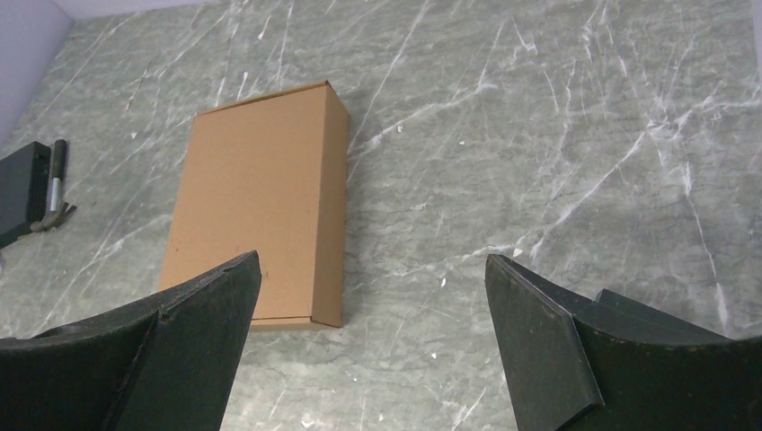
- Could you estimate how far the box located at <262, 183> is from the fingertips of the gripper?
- About 293 mm.
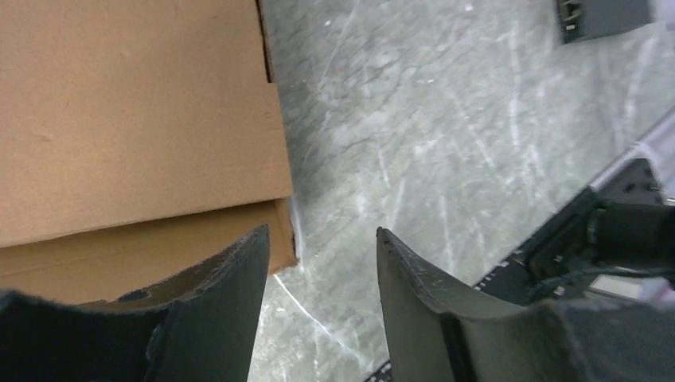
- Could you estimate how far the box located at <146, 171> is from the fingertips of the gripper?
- About 89 mm.
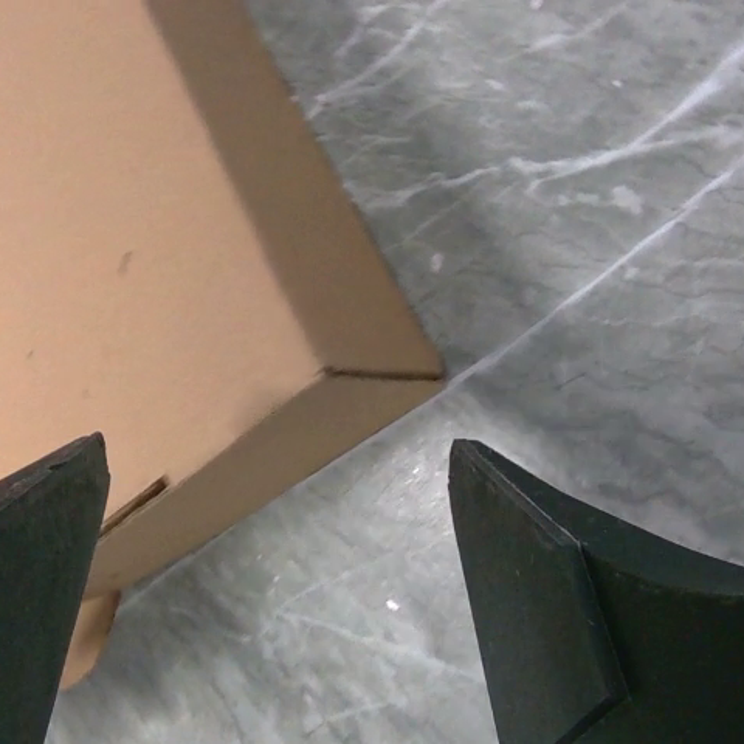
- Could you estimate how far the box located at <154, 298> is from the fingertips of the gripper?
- About 65 mm.
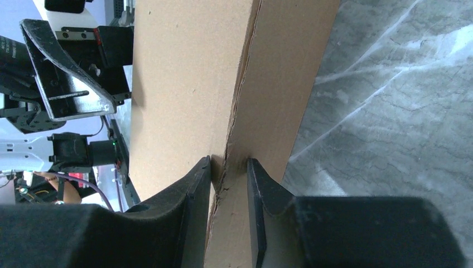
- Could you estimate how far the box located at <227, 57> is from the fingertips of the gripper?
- About 63 mm.
